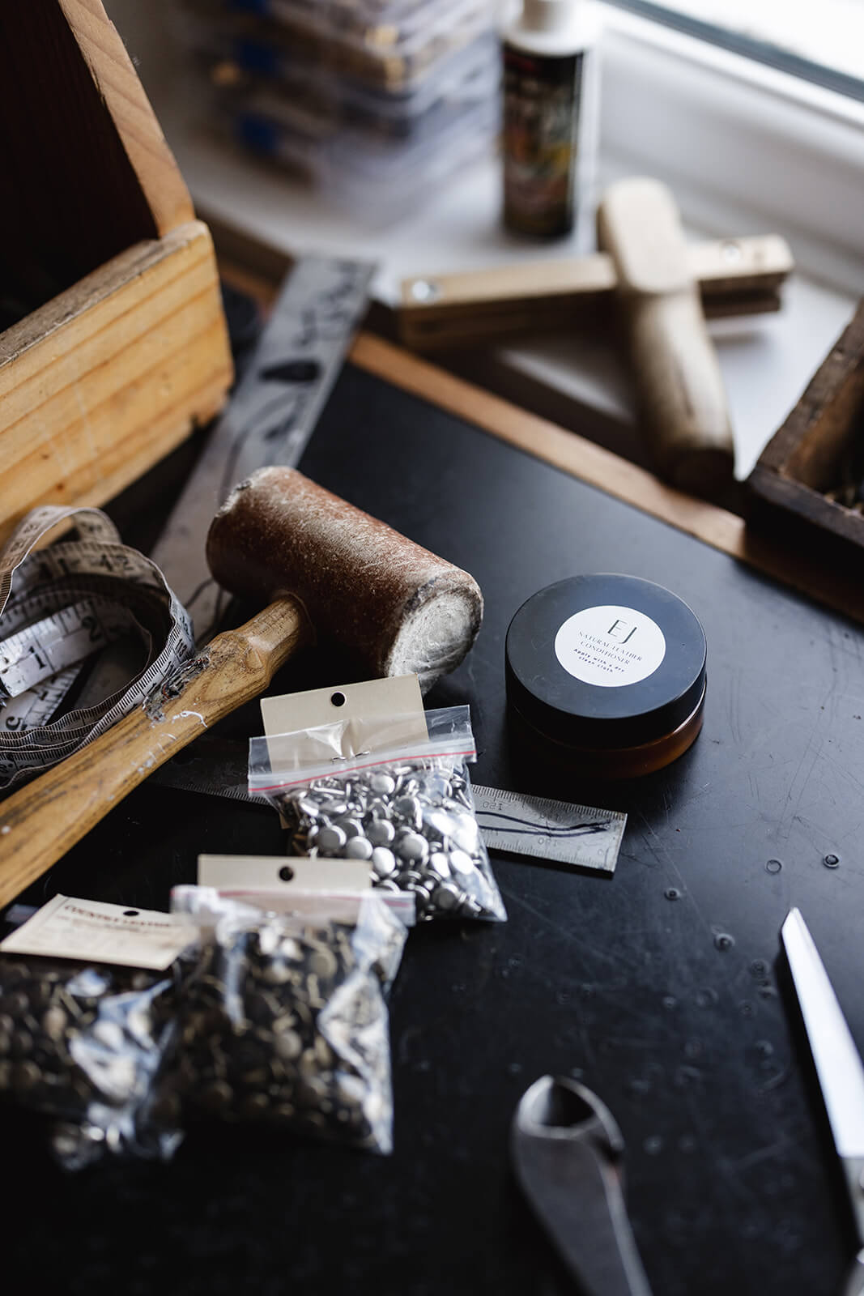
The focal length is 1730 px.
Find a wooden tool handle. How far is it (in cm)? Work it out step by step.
Pixel: (667, 338)
Edges: (628, 181), (708, 496)
Size in pixels = √((708 − 628)² + (496 − 181)²) = 325 px
Physical size ≈ 13.7 cm
Distance = focal length × physical size / size in pixels = 1730 × 13.7 / 325 = 72.9 cm
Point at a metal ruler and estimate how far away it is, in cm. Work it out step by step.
Pixel: (266, 418)
Edges: (177, 596), (343, 262)
Size in pixels = √((343 − 177)² + (596 − 262)²) = 373 px
Physical size ≈ 16.0 cm
Distance = focal length × physical size / size in pixels = 1730 × 16.0 / 373 = 74.2 cm
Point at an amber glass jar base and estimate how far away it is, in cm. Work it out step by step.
Pixel: (611, 757)
Edges: (518, 739), (692, 744)
Size in pixels = √((692 − 518)² + (744 − 739)²) = 174 px
Physical size ≈ 6.0 cm
Distance = focal length × physical size / size in pixels = 1730 × 6.0 / 174 = 59.7 cm
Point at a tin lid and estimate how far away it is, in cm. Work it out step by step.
Pixel: (605, 661)
Edges: (507, 661), (704, 661)
Size in pixels = 704 − 507 = 197 px
Physical size ≈ 6.8 cm
Distance = focal length × physical size / size in pixels = 1730 × 6.8 / 197 = 59.7 cm
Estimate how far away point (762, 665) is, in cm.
63.4
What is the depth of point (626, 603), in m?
0.614
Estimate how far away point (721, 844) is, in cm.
58.8
